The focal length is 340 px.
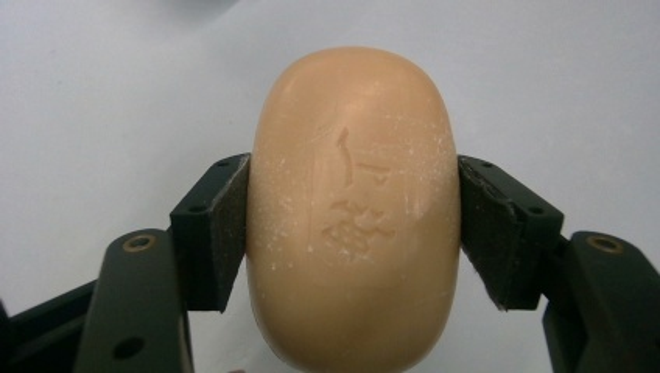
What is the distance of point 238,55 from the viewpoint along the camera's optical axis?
0.648 ft

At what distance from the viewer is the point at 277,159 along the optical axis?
90mm

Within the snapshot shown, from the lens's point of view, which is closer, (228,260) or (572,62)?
(228,260)

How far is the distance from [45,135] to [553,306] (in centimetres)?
23.6

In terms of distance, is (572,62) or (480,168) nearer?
(480,168)

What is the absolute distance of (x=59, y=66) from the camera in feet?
0.639

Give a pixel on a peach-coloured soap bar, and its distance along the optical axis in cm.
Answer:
[354, 210], 8.2 cm

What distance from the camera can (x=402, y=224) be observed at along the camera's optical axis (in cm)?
8.2

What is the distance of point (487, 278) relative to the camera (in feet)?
0.279

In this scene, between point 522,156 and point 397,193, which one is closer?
point 397,193

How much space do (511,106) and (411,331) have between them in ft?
0.523

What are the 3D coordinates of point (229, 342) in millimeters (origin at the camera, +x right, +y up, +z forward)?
(-45, -72, 154)

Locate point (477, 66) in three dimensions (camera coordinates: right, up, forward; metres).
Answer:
(0.087, 0.070, 0.197)

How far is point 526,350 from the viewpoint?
155mm

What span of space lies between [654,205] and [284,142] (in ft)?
0.668

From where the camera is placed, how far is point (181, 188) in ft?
0.573

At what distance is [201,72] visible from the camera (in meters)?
0.195

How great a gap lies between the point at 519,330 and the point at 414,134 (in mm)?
126
